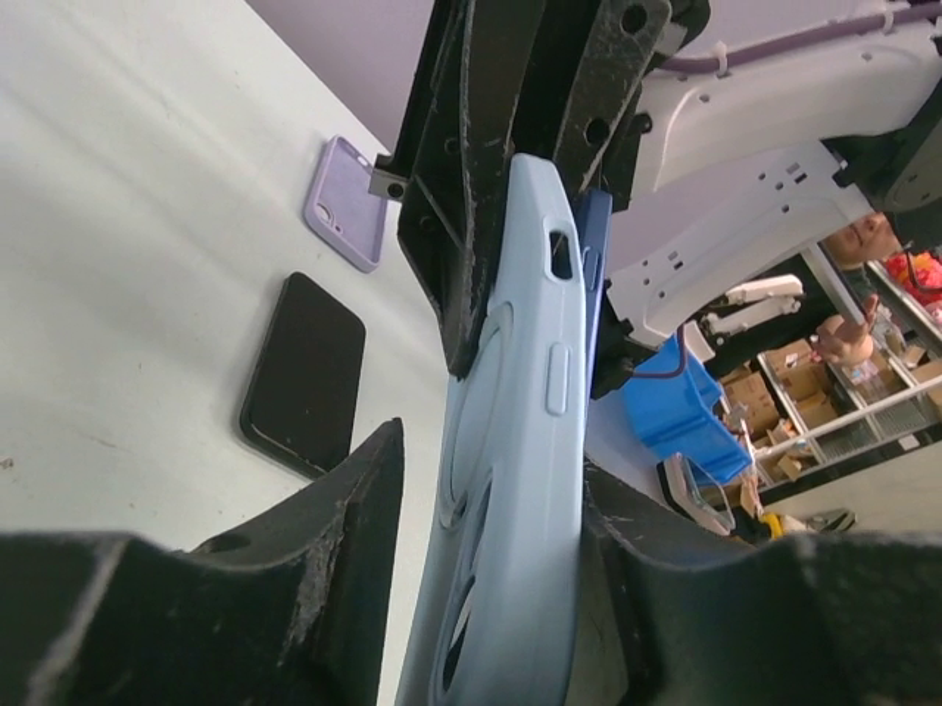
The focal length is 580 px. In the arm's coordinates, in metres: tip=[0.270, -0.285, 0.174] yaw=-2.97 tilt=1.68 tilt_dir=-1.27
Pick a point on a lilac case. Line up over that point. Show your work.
Lilac case: at (345, 214)
Going straight down, the gripper lands at: (140, 620)
Offset right in the image ≈ 0.020 m
Offset up in the image ≈ 0.363 m
Image right, in the arm's axes = (cos(yaw), sin(yaw)) = (cos(-2.97), sin(-2.97)) = (-0.985, -0.171)
Image up, in the arm's axes = (-sin(yaw), cos(yaw)) = (0.171, -0.985)
Move = offset right × image right + offset up × image up = 0.020 × (-0.985, -0.171) + 0.363 × (0.171, -0.985) = (0.042, -0.361) m
Goal = tip + move = (0.270, -0.285) + (0.042, -0.361) = (0.312, -0.646) m
Distance to move = √(0.042² + (-0.361)²) = 0.363 m
Lined up before the move (within 0.02 m)? 0.363 ≥ 0.02, so no
